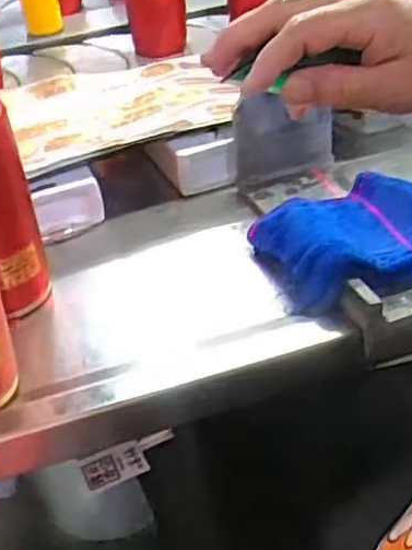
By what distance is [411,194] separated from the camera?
0.548 meters

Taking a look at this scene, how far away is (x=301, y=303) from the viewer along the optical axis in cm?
52.2

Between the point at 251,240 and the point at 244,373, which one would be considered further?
the point at 251,240

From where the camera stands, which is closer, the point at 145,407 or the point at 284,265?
the point at 145,407

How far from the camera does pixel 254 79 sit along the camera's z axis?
1.159 ft

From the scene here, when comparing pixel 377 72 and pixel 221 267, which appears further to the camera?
pixel 221 267

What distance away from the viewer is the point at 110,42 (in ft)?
3.259

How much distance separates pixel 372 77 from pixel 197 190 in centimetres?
35.0

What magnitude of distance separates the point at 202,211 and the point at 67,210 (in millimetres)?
130

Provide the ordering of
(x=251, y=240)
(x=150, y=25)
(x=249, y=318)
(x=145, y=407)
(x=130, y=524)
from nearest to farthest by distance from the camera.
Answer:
(x=145, y=407)
(x=249, y=318)
(x=251, y=240)
(x=130, y=524)
(x=150, y=25)

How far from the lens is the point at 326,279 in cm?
50.6

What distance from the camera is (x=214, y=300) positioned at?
550 mm

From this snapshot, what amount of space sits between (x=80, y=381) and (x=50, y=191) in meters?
0.217

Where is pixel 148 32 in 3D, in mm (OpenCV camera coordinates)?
(-127, -532, 1474)

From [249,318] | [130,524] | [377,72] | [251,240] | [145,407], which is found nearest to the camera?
[377,72]

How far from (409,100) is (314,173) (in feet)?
1.013

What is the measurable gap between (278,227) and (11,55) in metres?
0.590

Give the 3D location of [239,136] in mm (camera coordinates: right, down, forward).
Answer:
(32, -132, 645)

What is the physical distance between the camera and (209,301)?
1.807ft

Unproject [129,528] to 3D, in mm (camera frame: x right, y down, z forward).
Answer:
(-123, 406, 1087)

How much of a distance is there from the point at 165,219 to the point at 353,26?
33.9 cm

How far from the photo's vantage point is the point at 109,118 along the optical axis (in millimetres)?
721

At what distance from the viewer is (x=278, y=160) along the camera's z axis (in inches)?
26.24
